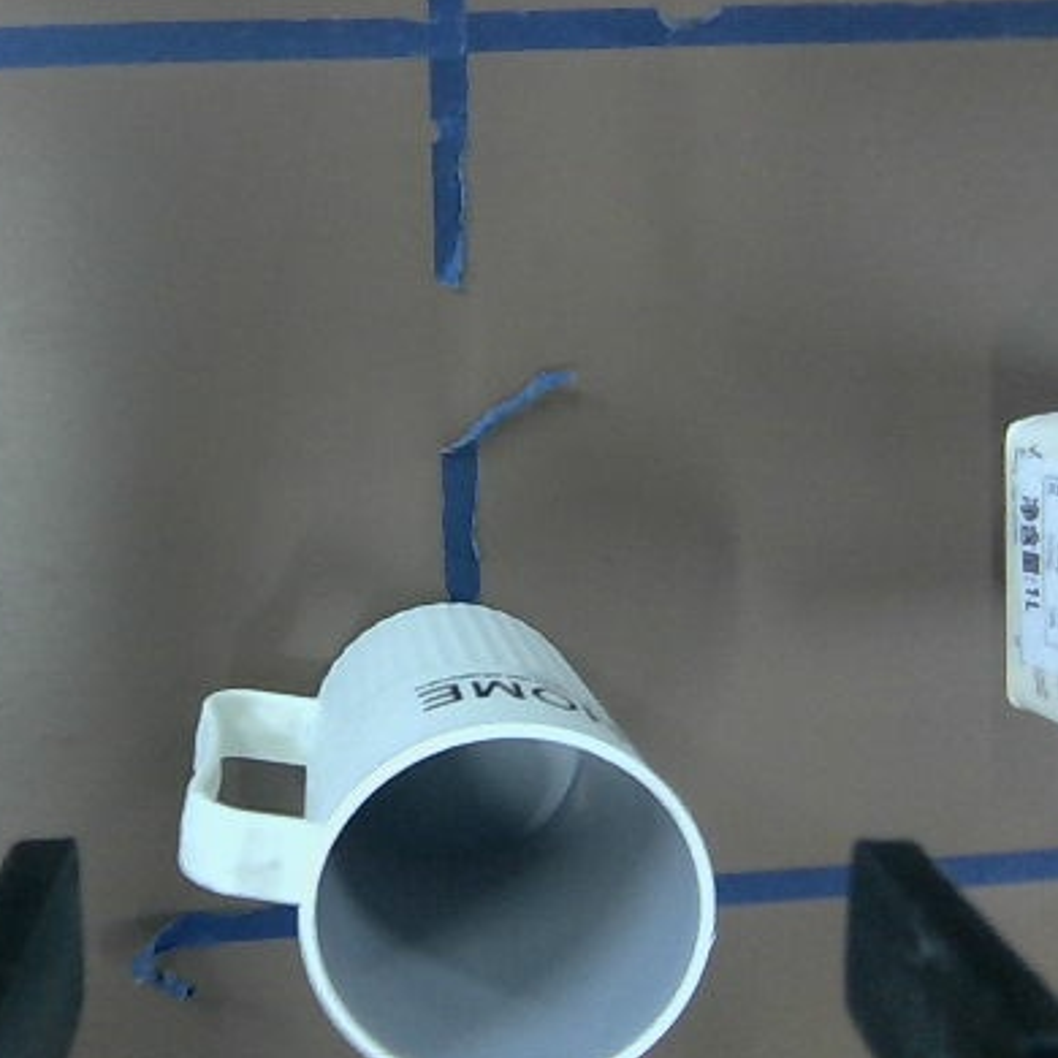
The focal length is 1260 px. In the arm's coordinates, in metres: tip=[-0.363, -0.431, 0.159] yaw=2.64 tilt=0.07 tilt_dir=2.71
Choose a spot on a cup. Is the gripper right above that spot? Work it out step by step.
Cup: at (497, 883)
Where the gripper would land: (362, 563)
Offset right in the picture: about 0.033 m
Offset up in the picture: about -0.082 m
Picture right, in the arm's axes = (cos(yaw), sin(yaw)) = (cos(2.64), sin(2.64)) = (-0.877, 0.481)
Picture up, in the arm's axes = (-sin(yaw), cos(yaw)) = (-0.481, -0.877)
Move = offset right * picture right + offset up * picture up = 0.033 * (-0.877, 0.481) + (-0.082) * (-0.481, -0.877) = (0.011, 0.088) m
Goal = tip + move = (-0.363, -0.431) + (0.011, 0.088) = (-0.352, -0.343) m
Length of the move = sqrt(0.011^2 + 0.088^2) = 0.089 m
Lined up (within 0.02 m)? 0.089 >= 0.02, so no
